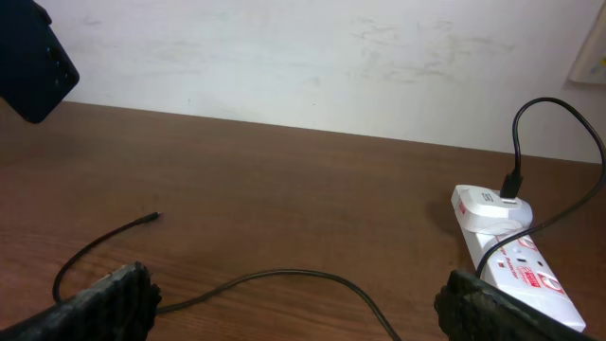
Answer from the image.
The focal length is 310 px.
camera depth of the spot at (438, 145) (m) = 0.590
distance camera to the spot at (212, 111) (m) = 0.650
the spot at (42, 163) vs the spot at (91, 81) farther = spot at (91, 81)
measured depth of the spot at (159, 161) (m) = 0.494
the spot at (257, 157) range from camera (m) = 0.517
